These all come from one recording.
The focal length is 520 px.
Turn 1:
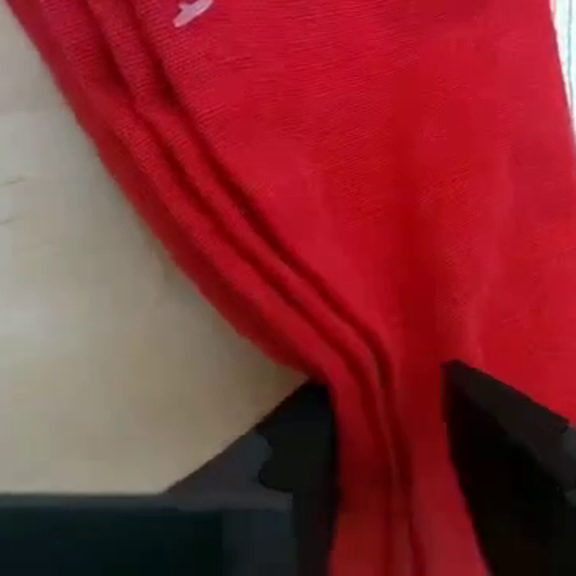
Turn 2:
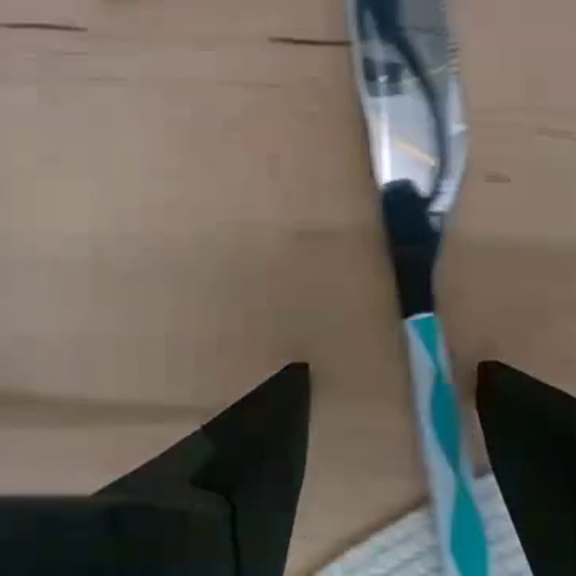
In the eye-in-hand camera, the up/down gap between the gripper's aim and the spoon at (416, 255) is three centimetres up.
